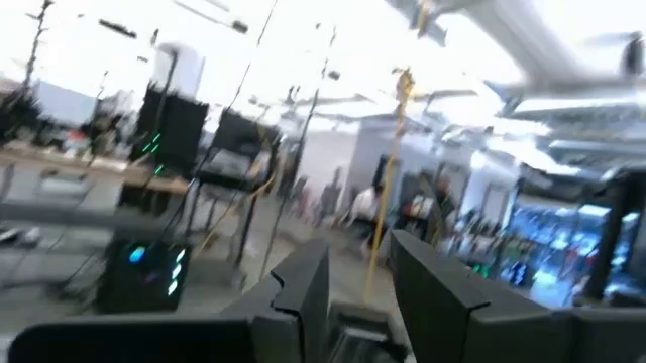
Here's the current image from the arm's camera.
[INFO] pixel <354, 72> range from camera: 455 centimeters
[INFO] camera depth of pixel <413, 213>: 443 centimeters
[INFO] pixel <294, 203> depth estimate: 553 centimeters
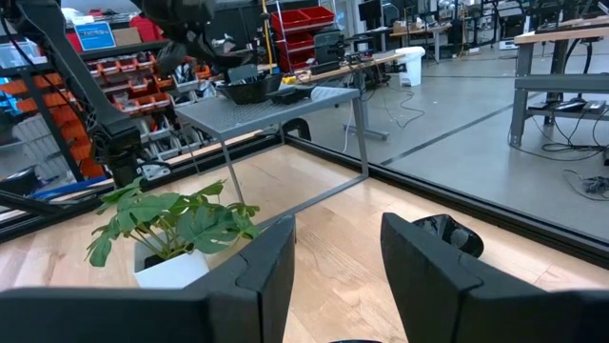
[INFO] pixel <576, 16> range from camera: 218 centimeters
[INFO] camera depth of pixel <71, 149>: 222 centimeters
[INFO] pixel <542, 39> depth estimate: 195 centimeters
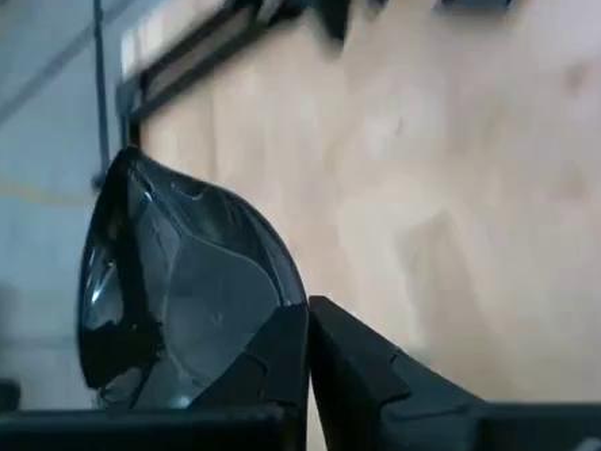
[INFO] pixel <341, 436> range from camera: 8 centimeters
[INFO] camera depth of pixel <203, 244>: 13 centimeters
[INFO] pixel <497, 80> depth estimate: 37 centimeters
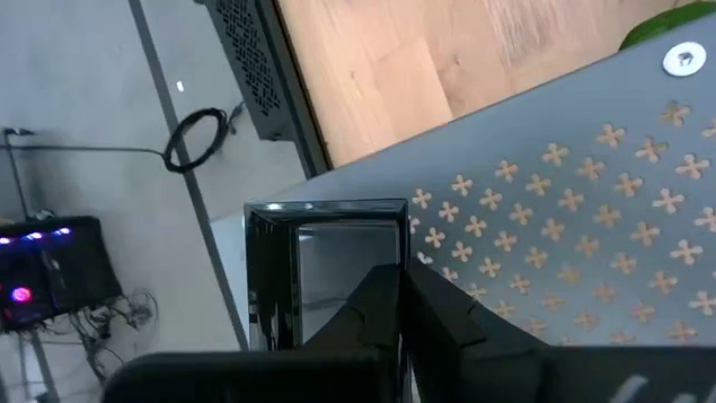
[INFO] pixel <346, 101> range from camera: 31 centimeters
[INFO] camera depth of pixel <347, 342>: 6 centimeters
[INFO] pixel <330, 129> depth estimate: 32 centimeters
